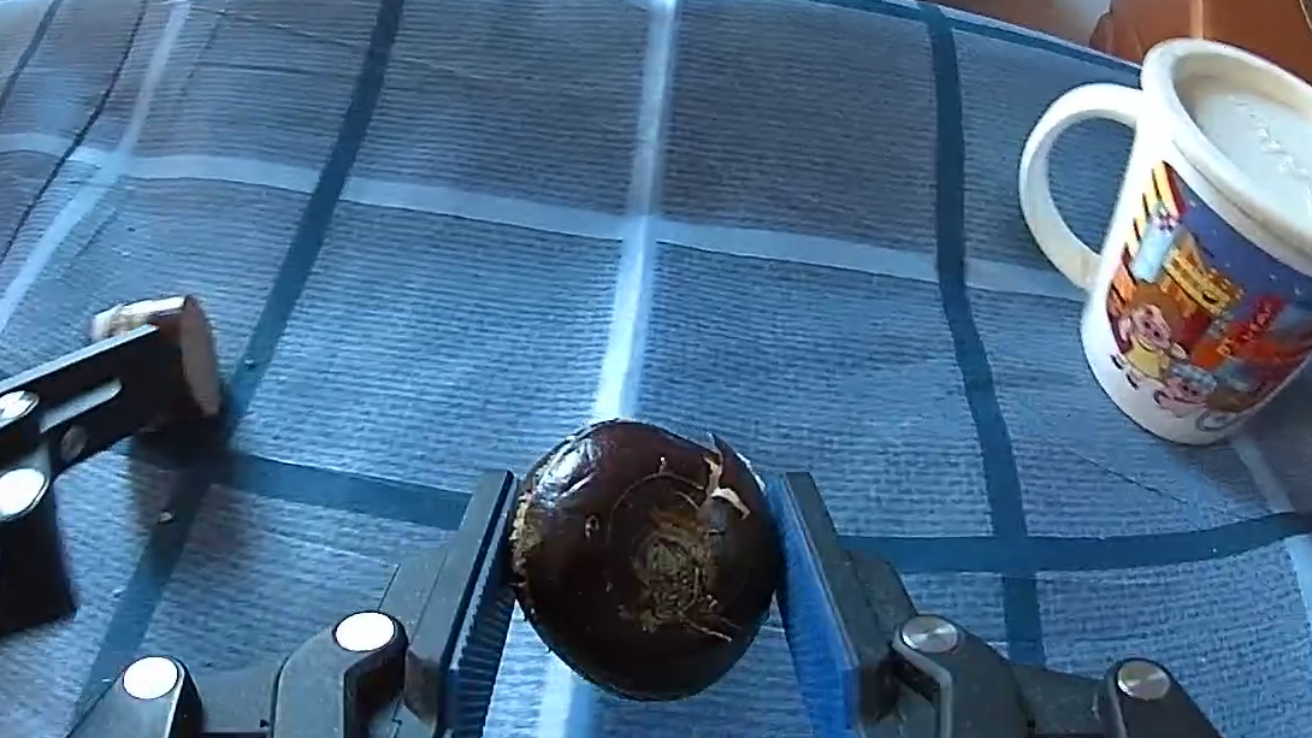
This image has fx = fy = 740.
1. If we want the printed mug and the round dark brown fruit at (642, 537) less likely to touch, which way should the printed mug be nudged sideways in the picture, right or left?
Right
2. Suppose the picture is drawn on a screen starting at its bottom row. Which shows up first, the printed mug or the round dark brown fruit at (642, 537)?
The round dark brown fruit
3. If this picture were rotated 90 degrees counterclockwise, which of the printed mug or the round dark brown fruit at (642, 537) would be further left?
The printed mug
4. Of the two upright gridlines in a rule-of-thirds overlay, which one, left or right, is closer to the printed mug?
Right
